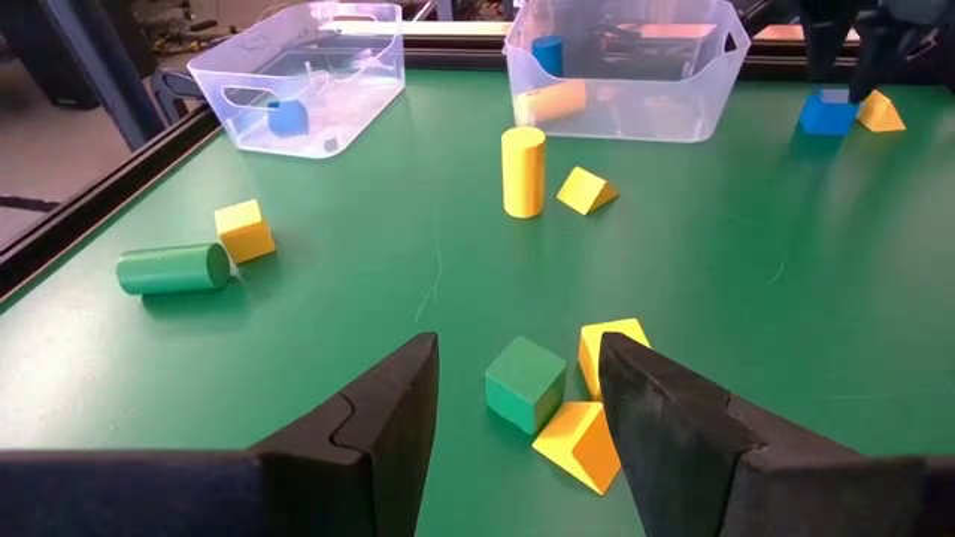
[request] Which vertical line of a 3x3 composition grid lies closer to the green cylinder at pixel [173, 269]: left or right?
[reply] Left
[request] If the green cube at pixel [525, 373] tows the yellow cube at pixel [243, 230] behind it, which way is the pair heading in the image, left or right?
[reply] Right
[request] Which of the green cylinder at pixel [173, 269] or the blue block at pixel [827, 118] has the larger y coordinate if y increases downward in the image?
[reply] The green cylinder
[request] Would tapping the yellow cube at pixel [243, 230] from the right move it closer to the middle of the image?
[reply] No
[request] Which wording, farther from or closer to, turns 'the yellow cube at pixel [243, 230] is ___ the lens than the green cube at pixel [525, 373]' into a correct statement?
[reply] Farther from
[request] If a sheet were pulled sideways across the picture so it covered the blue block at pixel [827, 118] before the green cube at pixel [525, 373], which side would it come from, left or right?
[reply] Right
